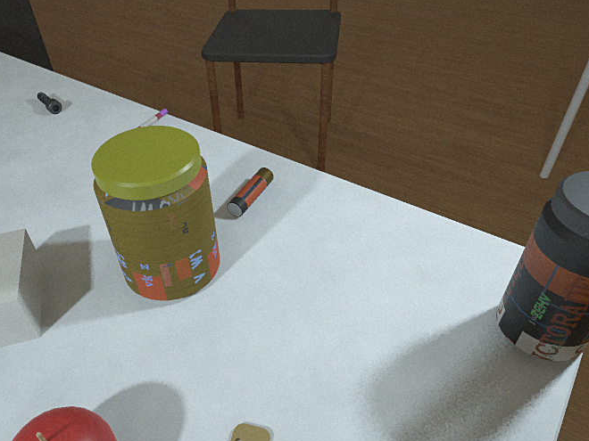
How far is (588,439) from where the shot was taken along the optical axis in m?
1.08

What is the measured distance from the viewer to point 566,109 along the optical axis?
2146 millimetres

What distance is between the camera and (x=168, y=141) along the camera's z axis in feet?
1.15

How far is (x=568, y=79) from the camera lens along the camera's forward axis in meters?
2.35

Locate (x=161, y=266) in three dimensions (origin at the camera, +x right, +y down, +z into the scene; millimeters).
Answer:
(-103, 36, 359)

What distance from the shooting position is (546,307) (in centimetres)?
32.5

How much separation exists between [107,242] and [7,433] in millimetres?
185

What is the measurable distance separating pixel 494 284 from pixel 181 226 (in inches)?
10.26

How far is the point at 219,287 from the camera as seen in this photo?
40.5 centimetres

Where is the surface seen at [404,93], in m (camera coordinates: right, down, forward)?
(0.505, -0.592, 2.273)

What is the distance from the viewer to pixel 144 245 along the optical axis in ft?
1.13

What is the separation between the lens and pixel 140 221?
0.33 m

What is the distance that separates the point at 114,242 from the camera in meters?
0.36

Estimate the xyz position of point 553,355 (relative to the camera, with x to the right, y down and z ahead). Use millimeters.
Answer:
(178, 94, 348)

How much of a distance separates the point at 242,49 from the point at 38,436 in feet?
4.78

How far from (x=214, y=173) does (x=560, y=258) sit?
345mm
